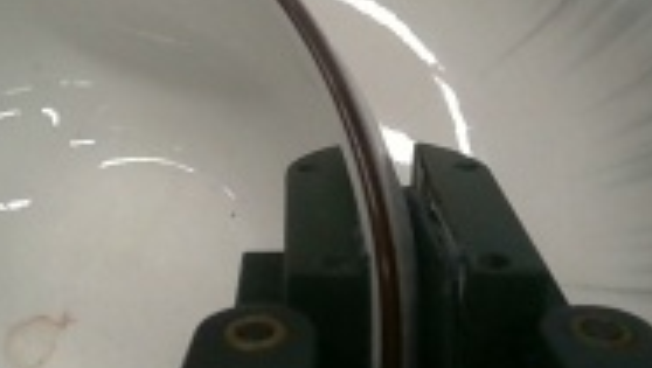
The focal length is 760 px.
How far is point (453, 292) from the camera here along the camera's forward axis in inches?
2.99

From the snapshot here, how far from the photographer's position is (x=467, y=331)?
0.075 metres

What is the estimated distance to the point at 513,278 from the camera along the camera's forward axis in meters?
0.074

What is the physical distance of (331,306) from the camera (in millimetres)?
76

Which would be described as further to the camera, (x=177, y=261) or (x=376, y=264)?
(x=177, y=261)

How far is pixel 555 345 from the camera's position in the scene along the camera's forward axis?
6.8 cm

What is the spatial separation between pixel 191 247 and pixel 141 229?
1.1 centimetres

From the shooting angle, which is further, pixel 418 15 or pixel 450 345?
pixel 418 15

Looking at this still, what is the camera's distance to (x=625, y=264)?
130 mm

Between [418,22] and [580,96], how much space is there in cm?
3.5

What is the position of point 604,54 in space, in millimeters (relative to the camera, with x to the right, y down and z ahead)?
(48, -23, 132)

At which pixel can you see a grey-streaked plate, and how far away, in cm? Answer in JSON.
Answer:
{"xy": [576, 47], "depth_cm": 13.6}

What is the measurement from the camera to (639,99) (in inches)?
5.02

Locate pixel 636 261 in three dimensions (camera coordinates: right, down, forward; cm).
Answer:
(5.2, 1.3, 12.8)

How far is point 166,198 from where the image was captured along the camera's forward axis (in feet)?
0.513

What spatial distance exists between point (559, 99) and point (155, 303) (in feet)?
0.294
